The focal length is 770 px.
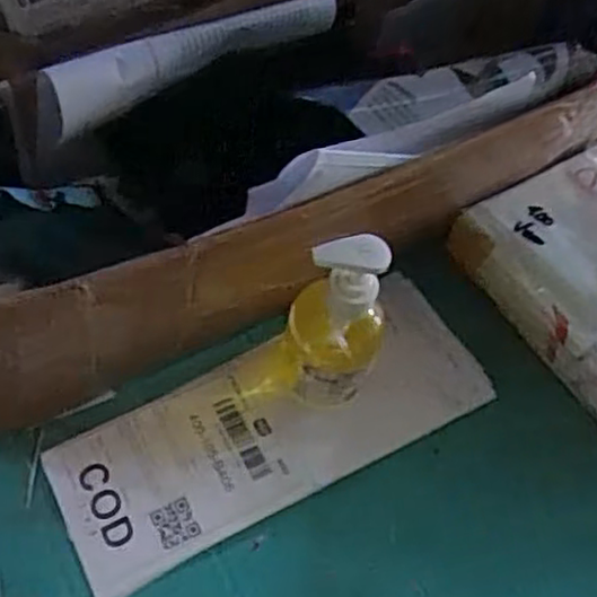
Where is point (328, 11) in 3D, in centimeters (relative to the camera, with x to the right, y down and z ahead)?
(2.2, -20.5, 54.0)

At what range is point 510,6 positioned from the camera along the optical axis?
0.65 metres

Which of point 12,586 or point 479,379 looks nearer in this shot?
point 12,586

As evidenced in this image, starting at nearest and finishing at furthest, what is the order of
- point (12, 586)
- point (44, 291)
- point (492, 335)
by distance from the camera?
1. point (44, 291)
2. point (12, 586)
3. point (492, 335)

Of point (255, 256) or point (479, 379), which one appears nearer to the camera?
point (255, 256)

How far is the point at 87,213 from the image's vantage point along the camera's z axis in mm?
494

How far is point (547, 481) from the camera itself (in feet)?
1.81

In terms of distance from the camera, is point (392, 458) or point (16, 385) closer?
point (16, 385)

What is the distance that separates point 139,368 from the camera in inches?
20.37

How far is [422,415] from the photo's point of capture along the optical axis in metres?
0.55

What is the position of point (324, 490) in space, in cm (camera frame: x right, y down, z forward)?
(1.6, 12.3, 51.5)

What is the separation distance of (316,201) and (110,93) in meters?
0.15

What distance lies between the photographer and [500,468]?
550mm

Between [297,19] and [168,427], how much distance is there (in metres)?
0.29

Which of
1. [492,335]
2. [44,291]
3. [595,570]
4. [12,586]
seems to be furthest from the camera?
[492,335]

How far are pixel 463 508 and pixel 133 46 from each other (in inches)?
14.41

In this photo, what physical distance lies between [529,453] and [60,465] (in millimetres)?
318

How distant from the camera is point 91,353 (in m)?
0.47

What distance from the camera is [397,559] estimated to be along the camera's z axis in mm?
508

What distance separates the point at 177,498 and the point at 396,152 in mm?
257

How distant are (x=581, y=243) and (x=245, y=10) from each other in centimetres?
29.4

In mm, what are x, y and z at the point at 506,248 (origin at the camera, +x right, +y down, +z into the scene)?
(148, -37, 568)

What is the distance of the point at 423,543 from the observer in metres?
0.52
